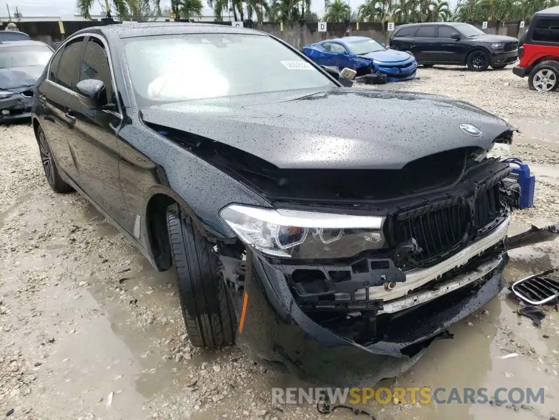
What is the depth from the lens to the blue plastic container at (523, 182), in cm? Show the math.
Opposite edges: (513, 157), (531, 207)
True span parallel to the image plane ≈ 32.3 cm
Apparent span = √((531 − 513)² + (207 − 157)²) = 53 px
Focal length ≈ 440 px
Distance from the camera = focal length × true span ÷ apparent span = 440 × 32.3 ÷ 53 = 268.2 cm
